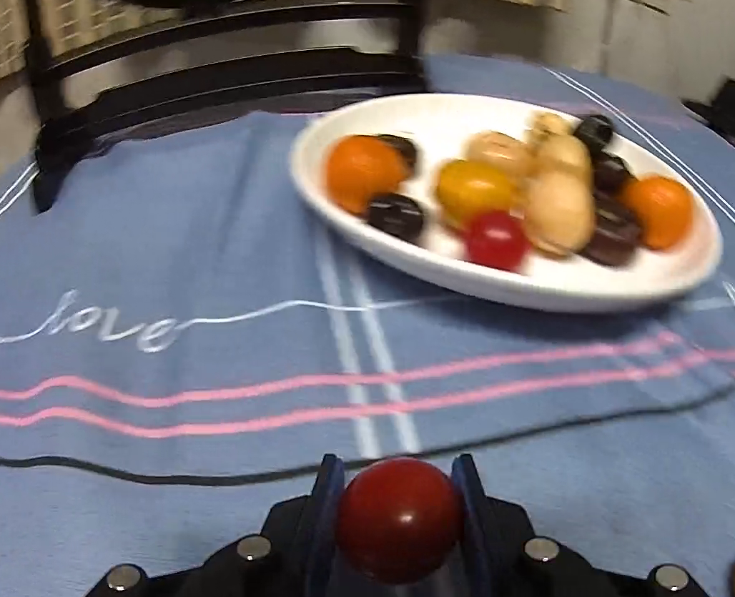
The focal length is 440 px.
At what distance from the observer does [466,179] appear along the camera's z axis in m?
0.197

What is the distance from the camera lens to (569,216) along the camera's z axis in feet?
0.616

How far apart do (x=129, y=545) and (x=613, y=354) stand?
0.653 feet

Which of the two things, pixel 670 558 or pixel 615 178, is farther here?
pixel 615 178

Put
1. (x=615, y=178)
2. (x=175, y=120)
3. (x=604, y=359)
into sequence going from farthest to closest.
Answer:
(x=175, y=120), (x=615, y=178), (x=604, y=359)

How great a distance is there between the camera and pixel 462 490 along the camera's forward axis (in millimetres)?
100

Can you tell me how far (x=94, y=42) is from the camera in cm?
74.0

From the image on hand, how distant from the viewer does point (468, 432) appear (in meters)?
0.142

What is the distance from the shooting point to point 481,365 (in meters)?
0.164

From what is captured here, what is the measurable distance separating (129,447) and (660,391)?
8.25 inches

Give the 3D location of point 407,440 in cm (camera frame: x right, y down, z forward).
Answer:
(1.3, 4.7, 14.0)

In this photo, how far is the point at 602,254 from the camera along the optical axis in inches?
7.79

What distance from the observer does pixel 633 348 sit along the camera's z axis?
0.169m

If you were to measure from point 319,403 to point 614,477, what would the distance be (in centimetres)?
10.8

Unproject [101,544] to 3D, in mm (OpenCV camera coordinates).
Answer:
(-89, 75, 106)

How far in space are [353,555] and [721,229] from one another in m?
0.324

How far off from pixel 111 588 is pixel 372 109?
318mm

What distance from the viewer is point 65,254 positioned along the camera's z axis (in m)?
0.224

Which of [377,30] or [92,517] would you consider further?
[377,30]

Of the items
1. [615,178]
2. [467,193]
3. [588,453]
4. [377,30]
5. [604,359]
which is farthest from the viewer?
[377,30]

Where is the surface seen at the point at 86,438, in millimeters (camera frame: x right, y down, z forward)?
(-106, 48, 134)

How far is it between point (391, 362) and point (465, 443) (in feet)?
0.143

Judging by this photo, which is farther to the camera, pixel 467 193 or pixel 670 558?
pixel 467 193
